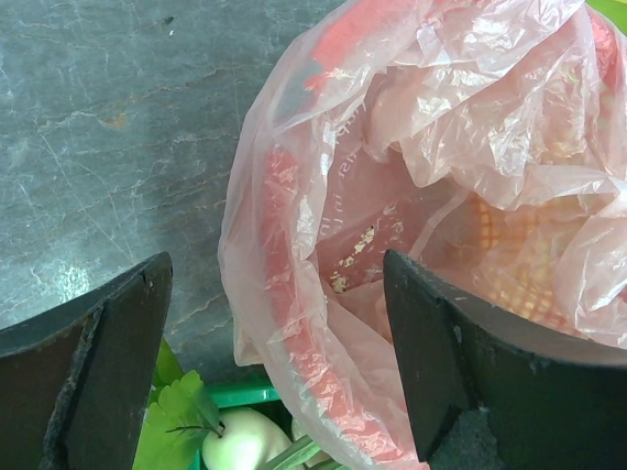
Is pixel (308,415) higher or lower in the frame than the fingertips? Lower
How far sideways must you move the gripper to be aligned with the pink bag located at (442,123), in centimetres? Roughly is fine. Right: 10 centimetres
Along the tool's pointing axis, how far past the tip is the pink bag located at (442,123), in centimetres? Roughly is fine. 11 centimetres
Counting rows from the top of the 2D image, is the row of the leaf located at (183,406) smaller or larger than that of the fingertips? Larger
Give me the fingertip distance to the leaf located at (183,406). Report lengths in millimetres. 168 millimetres
